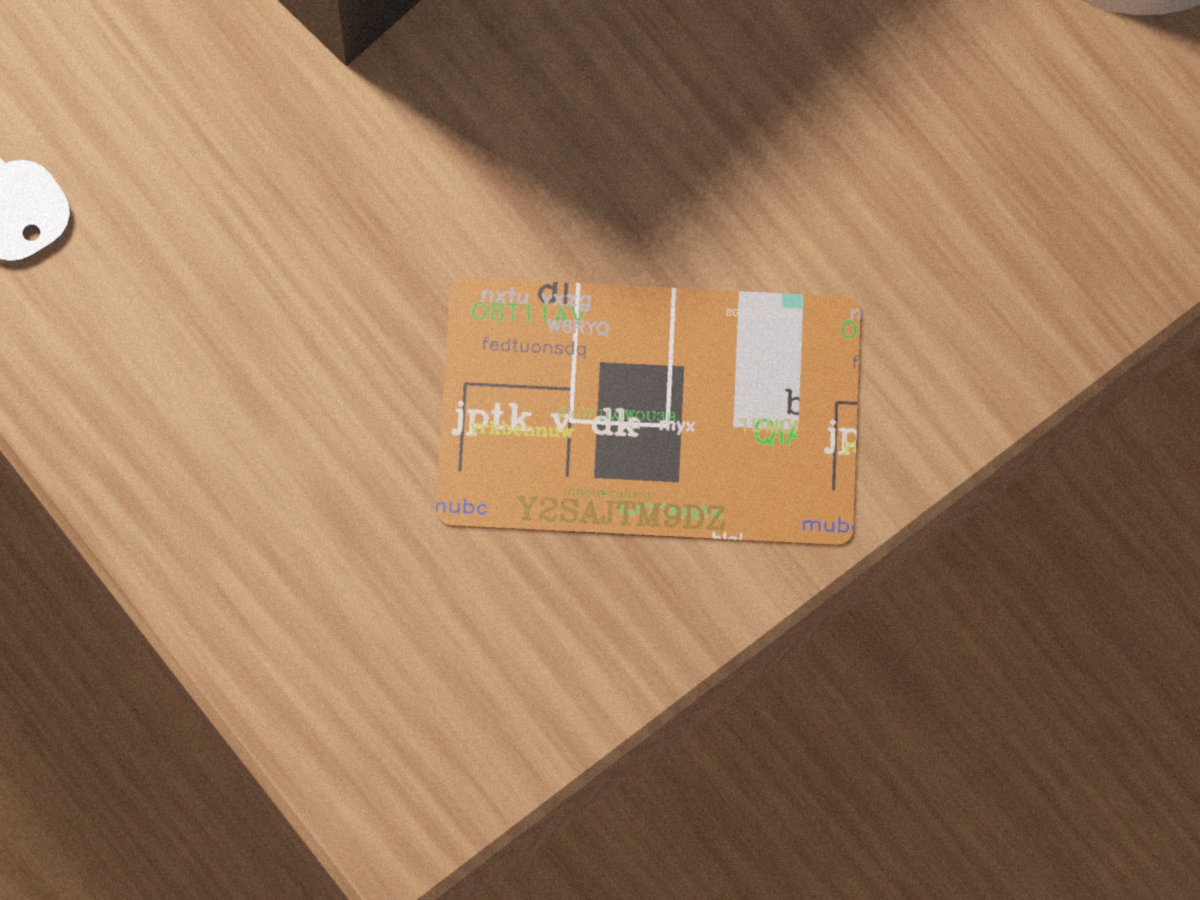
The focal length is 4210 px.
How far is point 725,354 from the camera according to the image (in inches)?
34.52

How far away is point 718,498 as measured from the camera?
86.8 cm

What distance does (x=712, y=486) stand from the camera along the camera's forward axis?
2.849 ft

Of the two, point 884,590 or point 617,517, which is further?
point 884,590

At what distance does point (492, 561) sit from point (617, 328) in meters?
0.06

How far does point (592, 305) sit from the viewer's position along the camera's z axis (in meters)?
0.88

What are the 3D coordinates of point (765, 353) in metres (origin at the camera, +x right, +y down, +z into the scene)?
(0.034, -0.020, 0.877)

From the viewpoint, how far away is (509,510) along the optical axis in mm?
866

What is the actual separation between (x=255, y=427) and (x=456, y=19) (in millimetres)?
100

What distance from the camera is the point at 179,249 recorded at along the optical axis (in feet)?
2.90

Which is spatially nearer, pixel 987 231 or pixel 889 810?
pixel 987 231

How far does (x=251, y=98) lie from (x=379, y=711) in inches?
5.39

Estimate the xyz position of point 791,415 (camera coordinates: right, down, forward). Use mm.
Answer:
(40, -7, 873)

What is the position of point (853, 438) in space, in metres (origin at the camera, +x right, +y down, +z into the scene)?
(0.053, -0.002, 0.872)

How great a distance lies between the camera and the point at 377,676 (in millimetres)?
857

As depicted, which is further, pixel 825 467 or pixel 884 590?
pixel 884 590

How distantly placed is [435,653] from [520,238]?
0.301 feet

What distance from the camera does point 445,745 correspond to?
2.797 feet

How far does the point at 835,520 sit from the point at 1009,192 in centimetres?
8.2

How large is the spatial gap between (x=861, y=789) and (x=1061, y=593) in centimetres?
11.0

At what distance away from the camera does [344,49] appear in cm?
88.7
